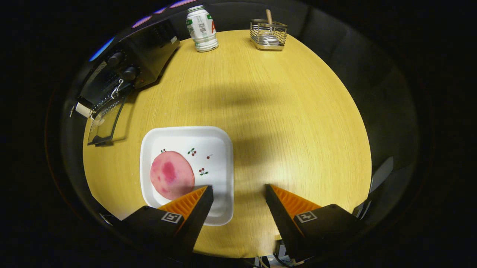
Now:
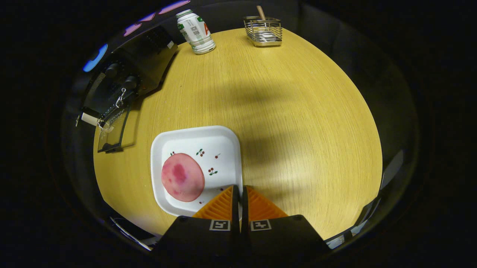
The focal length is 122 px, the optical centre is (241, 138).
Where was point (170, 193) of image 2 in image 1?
[158, 191]
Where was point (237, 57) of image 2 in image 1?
[239, 57]
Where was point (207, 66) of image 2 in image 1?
[208, 64]
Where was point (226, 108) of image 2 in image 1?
[225, 107]
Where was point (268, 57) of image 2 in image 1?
[269, 60]
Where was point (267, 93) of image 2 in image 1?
[267, 95]
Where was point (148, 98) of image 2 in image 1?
[144, 91]
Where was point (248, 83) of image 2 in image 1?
[248, 85]
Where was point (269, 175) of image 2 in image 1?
[263, 175]
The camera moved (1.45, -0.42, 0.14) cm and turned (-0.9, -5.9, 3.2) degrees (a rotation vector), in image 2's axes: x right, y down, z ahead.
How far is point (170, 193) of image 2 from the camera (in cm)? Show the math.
Match in image 1: (158, 191)
Lens distortion: too large to triangulate
Depth ≈ 16.3 cm
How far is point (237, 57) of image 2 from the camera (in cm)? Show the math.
Match in image 1: (239, 57)
Lens distortion: too large to triangulate
Depth ≈ 20.9 cm
